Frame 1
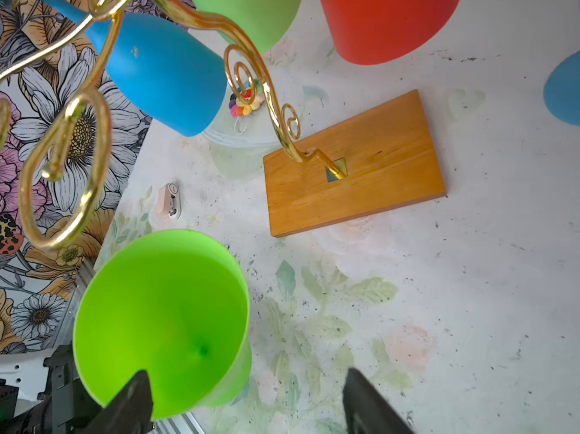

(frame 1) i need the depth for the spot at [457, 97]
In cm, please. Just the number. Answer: 35.9
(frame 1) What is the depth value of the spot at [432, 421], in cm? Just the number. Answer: 31.0
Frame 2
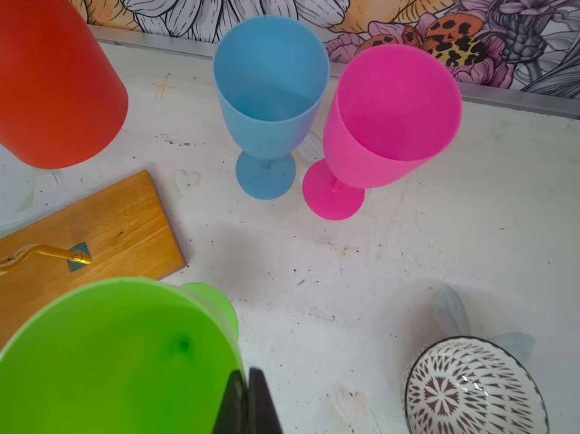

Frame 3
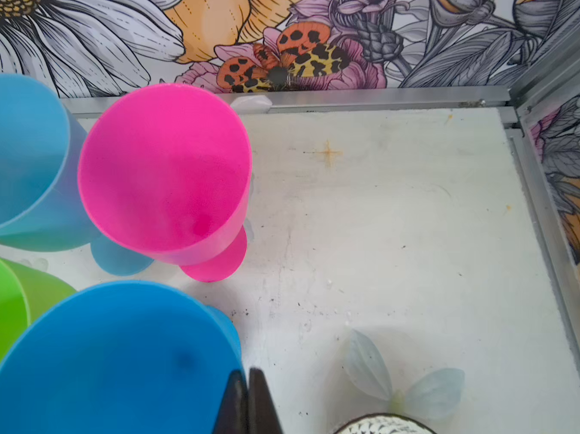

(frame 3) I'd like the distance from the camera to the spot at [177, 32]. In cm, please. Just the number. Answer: 28.0
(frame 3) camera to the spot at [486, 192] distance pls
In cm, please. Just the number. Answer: 34.2
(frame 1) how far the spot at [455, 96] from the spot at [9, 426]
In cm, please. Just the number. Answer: 56.6
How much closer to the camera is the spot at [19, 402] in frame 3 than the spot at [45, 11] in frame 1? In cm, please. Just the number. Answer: 39.3
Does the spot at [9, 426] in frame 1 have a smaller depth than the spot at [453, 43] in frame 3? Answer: Yes.
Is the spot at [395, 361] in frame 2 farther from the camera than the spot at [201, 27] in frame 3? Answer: Yes.
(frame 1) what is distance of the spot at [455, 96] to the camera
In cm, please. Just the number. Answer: 36.1
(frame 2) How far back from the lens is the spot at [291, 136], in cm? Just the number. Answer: 21.6
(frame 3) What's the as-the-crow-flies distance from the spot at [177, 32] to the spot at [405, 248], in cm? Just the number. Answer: 30.8
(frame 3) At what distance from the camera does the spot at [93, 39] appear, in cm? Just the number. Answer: 27.1
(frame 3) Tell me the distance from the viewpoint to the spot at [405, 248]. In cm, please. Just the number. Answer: 31.1
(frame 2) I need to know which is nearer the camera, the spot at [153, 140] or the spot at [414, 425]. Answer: spot at [414, 425]
